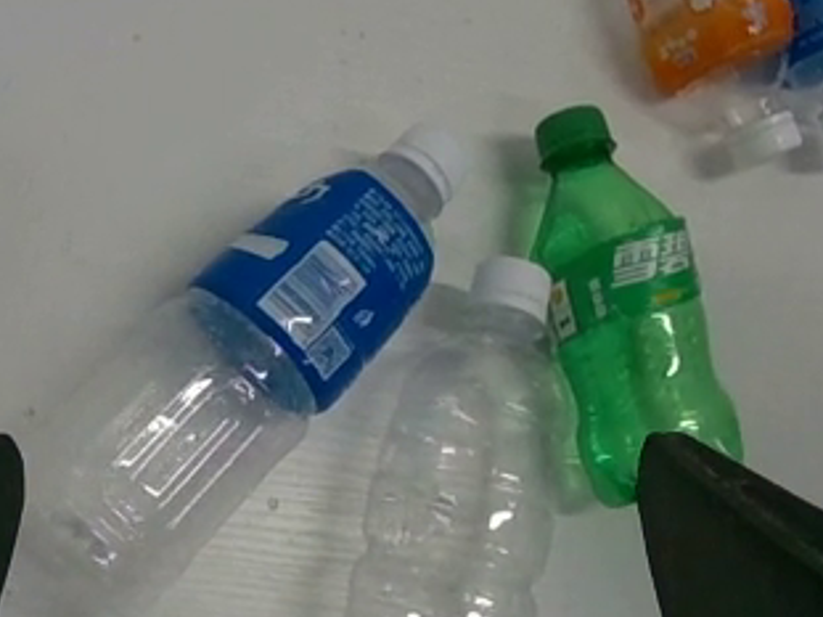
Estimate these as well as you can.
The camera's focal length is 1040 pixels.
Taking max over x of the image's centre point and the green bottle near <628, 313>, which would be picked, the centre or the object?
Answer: the object
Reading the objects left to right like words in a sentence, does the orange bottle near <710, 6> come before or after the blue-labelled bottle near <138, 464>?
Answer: after
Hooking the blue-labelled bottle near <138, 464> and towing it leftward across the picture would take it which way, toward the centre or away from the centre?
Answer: away from the centre
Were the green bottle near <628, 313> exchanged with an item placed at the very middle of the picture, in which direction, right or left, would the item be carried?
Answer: right
